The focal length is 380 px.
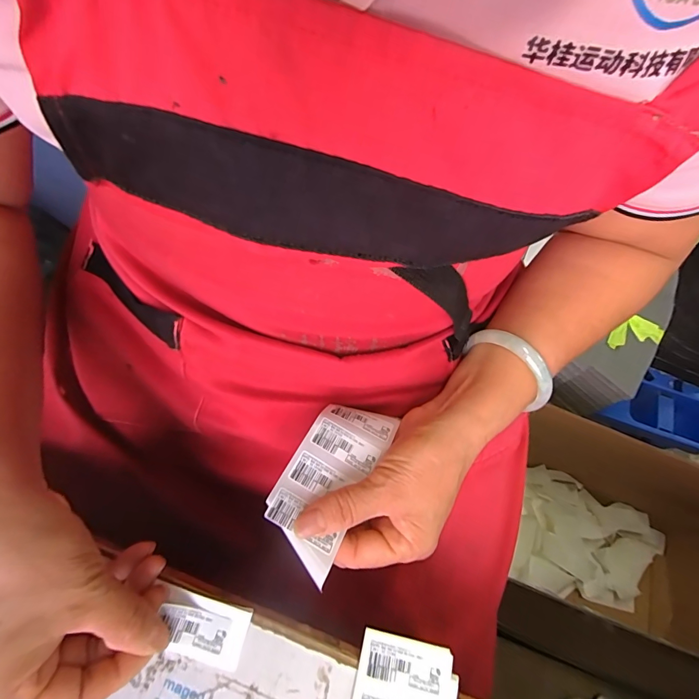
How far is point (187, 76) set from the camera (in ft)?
0.448

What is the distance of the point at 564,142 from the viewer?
155 millimetres

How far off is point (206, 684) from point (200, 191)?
0.895ft

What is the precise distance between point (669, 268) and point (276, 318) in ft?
0.943

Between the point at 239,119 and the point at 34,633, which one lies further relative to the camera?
the point at 34,633

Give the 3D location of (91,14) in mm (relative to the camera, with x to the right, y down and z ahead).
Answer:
(-83, -108, 123)

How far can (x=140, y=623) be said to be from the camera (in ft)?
0.675

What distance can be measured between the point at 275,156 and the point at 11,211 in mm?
233

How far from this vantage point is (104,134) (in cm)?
14.9

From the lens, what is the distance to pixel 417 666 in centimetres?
22.4

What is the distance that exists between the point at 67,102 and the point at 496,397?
0.256m

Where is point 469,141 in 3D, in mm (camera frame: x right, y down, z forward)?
(49, -85, 156)

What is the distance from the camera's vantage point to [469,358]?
28.6 cm

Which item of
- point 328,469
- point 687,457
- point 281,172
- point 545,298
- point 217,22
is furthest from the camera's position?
point 687,457

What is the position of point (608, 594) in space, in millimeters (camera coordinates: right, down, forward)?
(593, 562, 872)

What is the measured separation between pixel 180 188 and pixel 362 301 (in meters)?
0.114

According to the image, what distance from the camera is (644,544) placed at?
0.912 m

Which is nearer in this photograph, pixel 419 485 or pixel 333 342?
pixel 419 485

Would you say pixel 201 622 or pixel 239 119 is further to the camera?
pixel 201 622

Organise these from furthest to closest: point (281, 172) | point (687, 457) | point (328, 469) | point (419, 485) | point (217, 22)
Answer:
1. point (687, 457)
2. point (328, 469)
3. point (419, 485)
4. point (281, 172)
5. point (217, 22)

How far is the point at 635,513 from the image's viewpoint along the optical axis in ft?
2.933

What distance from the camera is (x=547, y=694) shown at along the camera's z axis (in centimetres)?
69.9
